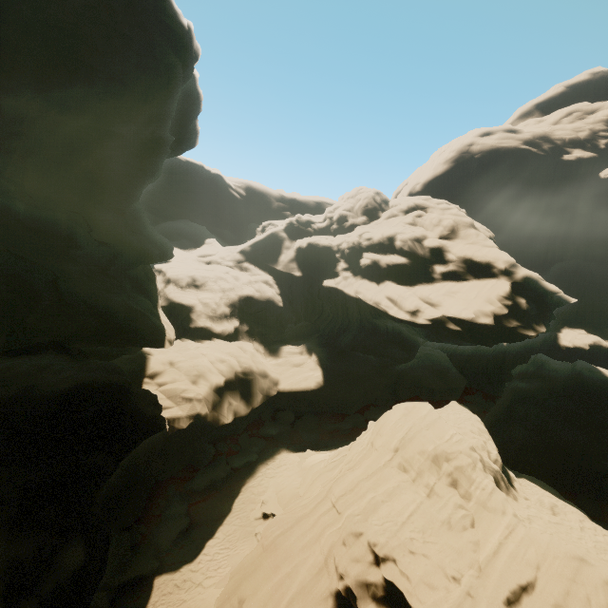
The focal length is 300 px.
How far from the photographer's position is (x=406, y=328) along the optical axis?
30.8 m

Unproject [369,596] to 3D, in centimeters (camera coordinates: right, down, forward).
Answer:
(217, 973, 1012)

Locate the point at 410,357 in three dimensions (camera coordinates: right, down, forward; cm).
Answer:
(1188, 596, 3378)

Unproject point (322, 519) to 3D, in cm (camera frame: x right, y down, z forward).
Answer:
(80, 926, 1308)

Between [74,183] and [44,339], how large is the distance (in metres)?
9.03

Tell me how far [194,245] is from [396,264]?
94.8ft

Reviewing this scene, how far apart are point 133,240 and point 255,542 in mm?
18832

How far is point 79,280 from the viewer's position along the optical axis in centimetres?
1522

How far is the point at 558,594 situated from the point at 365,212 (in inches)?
1625

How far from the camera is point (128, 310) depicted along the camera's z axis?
1644cm

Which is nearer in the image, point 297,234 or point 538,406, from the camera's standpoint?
point 538,406

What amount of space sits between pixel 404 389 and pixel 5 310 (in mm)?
36346

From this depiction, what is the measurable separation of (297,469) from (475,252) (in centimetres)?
2462

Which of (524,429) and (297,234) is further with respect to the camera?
(297,234)

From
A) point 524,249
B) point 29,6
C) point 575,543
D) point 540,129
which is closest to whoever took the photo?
point 575,543

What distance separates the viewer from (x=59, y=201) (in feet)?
52.9

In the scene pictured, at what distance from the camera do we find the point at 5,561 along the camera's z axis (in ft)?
25.2

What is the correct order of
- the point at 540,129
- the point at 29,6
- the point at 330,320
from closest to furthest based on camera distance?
the point at 29,6
the point at 330,320
the point at 540,129

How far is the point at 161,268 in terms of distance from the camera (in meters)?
33.7

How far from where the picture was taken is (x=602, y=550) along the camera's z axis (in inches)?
508

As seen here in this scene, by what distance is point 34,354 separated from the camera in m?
12.6

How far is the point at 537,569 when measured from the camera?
1059cm
